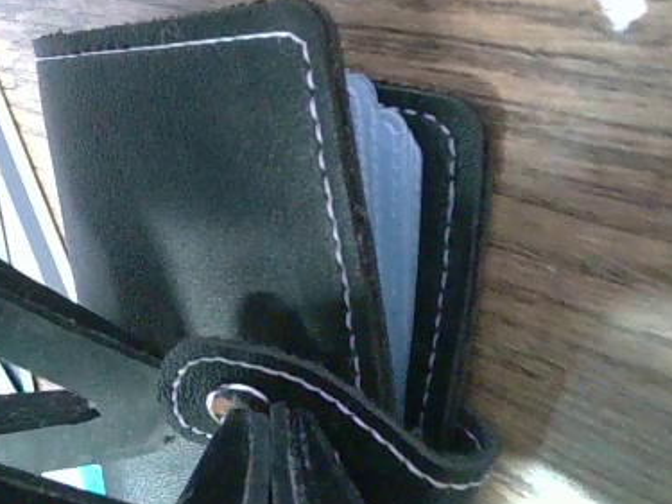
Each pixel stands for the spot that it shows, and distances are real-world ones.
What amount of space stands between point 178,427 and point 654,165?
2.77 inches

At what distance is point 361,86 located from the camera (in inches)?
3.23

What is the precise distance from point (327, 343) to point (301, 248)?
0.013 metres

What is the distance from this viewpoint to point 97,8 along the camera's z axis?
0.416 ft

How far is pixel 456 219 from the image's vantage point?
0.278 feet

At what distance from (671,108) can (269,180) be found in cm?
4.2

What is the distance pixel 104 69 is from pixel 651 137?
0.070 metres

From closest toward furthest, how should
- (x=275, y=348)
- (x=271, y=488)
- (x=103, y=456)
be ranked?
1. (x=271, y=488)
2. (x=275, y=348)
3. (x=103, y=456)

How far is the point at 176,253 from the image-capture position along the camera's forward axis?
10.2cm

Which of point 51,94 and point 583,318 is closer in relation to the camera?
point 583,318

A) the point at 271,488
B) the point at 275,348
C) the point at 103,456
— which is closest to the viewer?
the point at 271,488

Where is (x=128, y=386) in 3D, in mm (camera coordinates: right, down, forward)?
(-33, 21, 110)

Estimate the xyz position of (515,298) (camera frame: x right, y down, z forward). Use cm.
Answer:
(2.1, 0.5, 8.8)

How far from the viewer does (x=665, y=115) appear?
70 millimetres

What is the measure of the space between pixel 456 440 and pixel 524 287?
2.2cm

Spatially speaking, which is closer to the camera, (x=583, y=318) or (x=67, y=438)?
(x=583, y=318)

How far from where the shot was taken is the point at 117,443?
0.378 feet

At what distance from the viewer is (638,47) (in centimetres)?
6.9

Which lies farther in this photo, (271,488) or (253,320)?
(253,320)

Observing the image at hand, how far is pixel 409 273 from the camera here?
0.288 ft

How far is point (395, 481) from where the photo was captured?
0.086 metres

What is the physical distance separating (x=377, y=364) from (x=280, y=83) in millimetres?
35

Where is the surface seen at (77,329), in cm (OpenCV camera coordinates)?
(-3.9, 1.2, 10.3)
